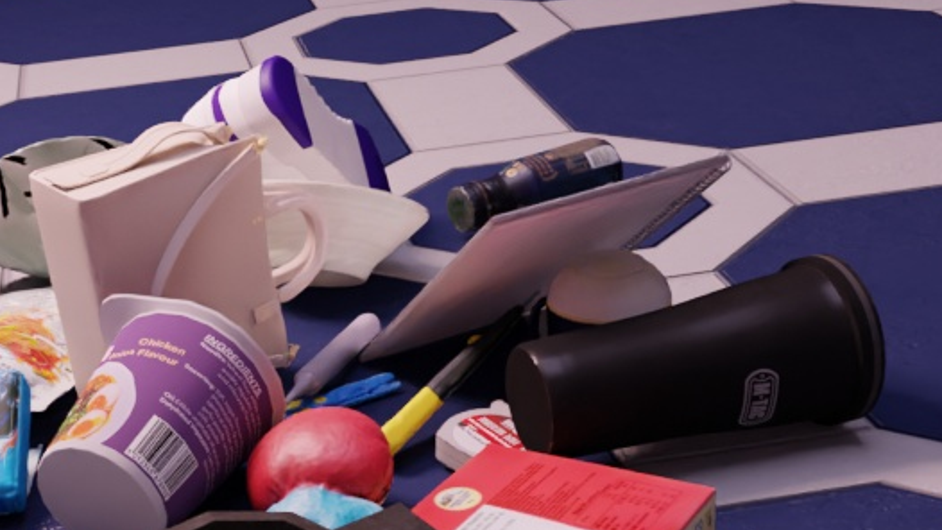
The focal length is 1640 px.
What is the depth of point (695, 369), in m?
0.941
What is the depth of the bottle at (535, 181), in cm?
139.0
